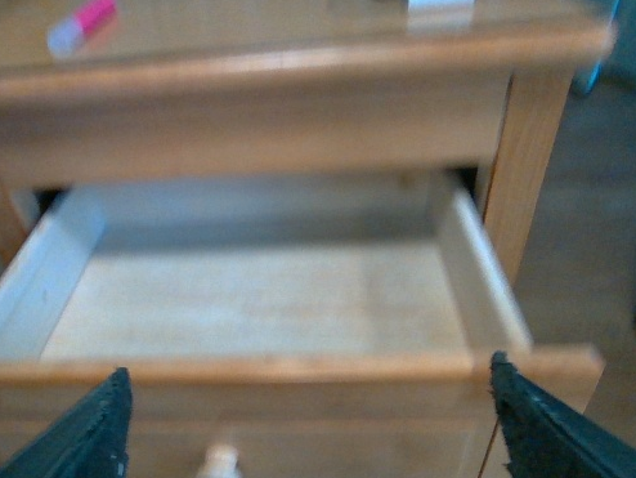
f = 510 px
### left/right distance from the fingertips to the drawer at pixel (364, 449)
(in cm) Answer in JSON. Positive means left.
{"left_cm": -4.7}

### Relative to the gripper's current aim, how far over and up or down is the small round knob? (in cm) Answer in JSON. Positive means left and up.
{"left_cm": 3.1, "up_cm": -16.9}

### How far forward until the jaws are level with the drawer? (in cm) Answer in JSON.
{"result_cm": 11.3}

